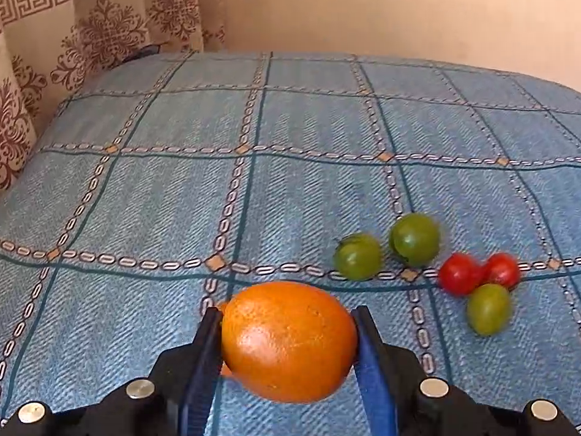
I'd like to know the width of the orange located at (289, 337). (Unit: metres) Just the number.
0.038

Say the depth of the orange located at (289, 337). (Unit: metres) Just the number.
0.095

